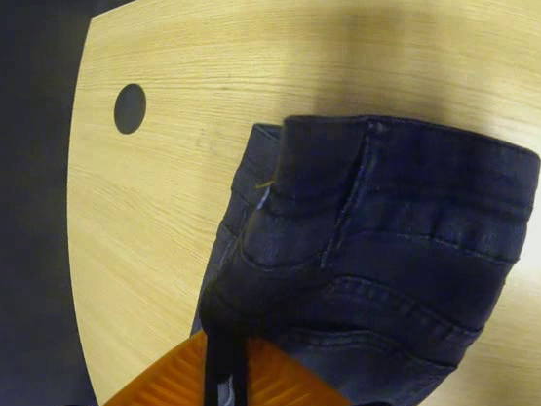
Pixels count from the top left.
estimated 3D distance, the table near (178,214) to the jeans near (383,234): 6.5 inches
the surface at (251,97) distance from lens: 7.9 inches
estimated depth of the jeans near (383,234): 5.9 inches
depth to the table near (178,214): 9.7 inches
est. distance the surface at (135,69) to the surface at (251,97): 5.4 inches
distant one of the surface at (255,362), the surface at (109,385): the surface at (109,385)
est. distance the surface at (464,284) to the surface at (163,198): 9.1 inches
